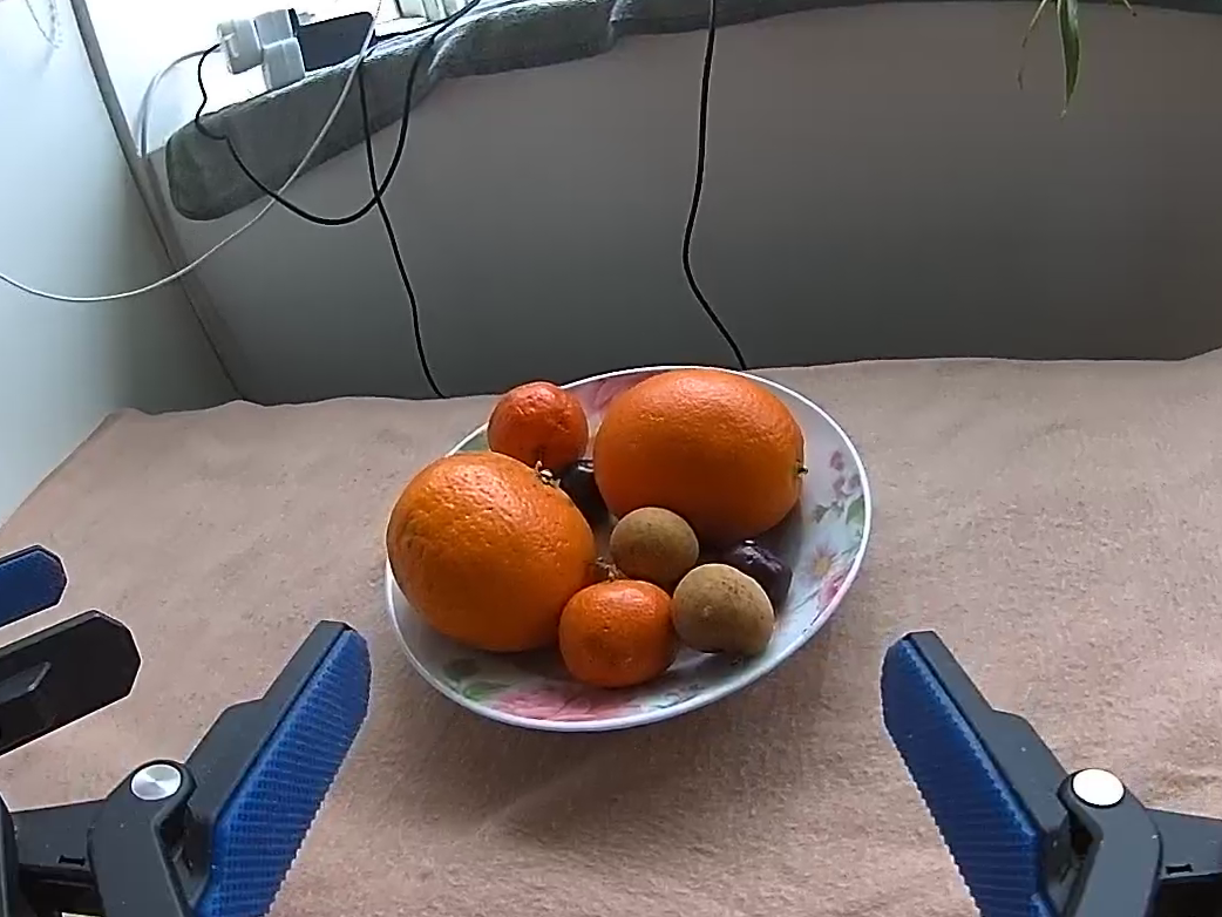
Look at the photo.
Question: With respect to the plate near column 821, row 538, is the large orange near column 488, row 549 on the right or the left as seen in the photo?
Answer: left

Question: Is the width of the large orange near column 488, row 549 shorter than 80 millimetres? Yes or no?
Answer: yes

